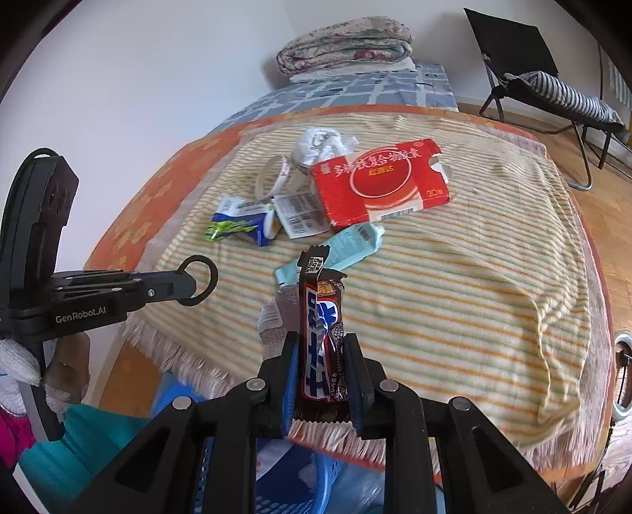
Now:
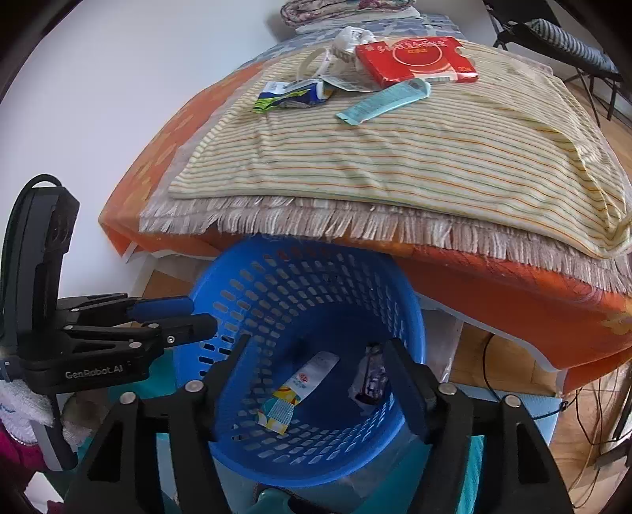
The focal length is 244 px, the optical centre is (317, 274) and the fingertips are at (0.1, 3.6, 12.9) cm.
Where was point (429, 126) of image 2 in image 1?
[362, 307]
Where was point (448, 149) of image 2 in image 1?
[373, 343]
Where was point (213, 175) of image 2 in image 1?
[170, 308]
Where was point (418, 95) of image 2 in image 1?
[365, 250]
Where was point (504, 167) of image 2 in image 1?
[429, 366]
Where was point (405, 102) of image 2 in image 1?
[348, 263]
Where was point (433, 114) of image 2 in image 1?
[373, 284]
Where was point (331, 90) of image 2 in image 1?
[279, 225]
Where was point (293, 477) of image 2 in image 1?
out of view
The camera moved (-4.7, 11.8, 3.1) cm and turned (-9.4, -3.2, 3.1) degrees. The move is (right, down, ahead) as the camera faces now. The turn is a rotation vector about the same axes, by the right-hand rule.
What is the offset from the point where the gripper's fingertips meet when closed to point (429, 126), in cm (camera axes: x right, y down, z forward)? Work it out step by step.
Same point in image 1: (362, 307)
Lens distortion: too large to triangulate
Depth by eye ≈ 16.3 cm
Right of the camera ≈ 9.6 cm
Down from the camera ≈ -12.7 cm
Offset = (right, down, depth) - fingertips = (9.6, -12.7, 16.3) - (0.1, 3.6, 12.9) = (9.5, -16.3, 3.4) cm
Would the fingertips close on that exact spot? no
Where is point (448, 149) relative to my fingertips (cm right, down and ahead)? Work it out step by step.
Same point in image 1: (373, 343)
Lens distortion: too large to triangulate
Depth by eye ≈ 15.0 cm
Right of the camera ≈ 10.1 cm
Down from the camera ≈ -9.7 cm
Offset = (right, down, depth) - fingertips = (10.1, -9.7, 15.0) - (0.1, 3.6, 12.9) = (10.0, -13.3, 2.1) cm
Would the fingertips close on that exact spot? no
